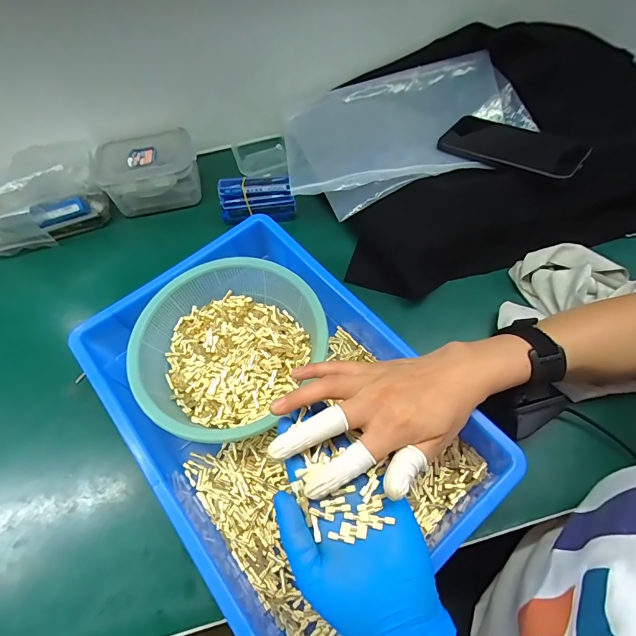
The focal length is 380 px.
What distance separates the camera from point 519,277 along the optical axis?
440mm

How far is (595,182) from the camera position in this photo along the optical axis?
454 millimetres

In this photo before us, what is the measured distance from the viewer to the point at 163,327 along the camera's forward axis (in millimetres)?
403

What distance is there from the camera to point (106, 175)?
1.572 feet

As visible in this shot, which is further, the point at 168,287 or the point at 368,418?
the point at 168,287

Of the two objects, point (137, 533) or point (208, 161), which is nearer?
point (137, 533)

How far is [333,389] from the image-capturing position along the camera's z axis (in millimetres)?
282

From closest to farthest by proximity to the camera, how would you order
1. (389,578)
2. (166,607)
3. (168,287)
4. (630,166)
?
(389,578), (166,607), (168,287), (630,166)

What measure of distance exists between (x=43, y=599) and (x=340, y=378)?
0.319 m

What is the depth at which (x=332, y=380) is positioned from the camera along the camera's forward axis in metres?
0.283

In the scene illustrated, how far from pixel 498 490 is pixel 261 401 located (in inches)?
8.21

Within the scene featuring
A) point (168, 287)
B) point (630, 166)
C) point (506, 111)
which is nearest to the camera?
point (168, 287)

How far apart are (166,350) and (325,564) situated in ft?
0.865

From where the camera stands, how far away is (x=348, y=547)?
0.244 meters

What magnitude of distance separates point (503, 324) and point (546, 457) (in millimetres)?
137

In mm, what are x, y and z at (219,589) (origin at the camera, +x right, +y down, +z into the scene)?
(-71, 195, 272)

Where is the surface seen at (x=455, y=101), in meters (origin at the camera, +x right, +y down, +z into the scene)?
(0.188, -0.297, 0.517)

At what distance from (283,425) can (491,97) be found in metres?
0.515

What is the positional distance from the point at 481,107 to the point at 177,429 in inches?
21.58

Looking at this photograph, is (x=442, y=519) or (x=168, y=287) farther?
(x=168, y=287)

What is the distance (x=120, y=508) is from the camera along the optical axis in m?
0.354

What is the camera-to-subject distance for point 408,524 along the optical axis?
25.6cm

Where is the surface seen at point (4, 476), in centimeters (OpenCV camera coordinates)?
(-33.0, 16.7, 39.8)
